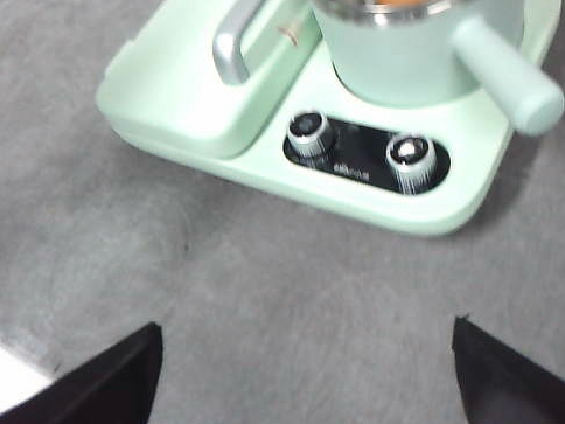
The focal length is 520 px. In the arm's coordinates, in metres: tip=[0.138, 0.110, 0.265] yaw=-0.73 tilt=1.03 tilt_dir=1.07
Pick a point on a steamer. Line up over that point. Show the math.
Steamer: pixel (414, 56)
Where the gripper would land: below the image
Offset right in the image ~ 0.029 m
Offset up in the image ~ 0.247 m
Image right, in the arm's axes = (cos(yaw), sin(yaw)) = (cos(-0.73), sin(-0.73)) = (0.745, -0.667)
Image up, in the arm's axes = (-sin(yaw), cos(yaw)) = (0.667, 0.745)
Move = offset right * image right + offset up * image up = 0.029 * (0.745, -0.667) + 0.247 * (0.667, 0.745) = (0.186, 0.165) m
Goal = tip + move = (0.138, 0.110) + (0.186, 0.165) = (0.324, 0.275) m
Distance to move = sqrt(0.186**2 + 0.165**2) = 0.249 m
Lined up before the move (within 0.02 m)? 0.249 >= 0.02, so no
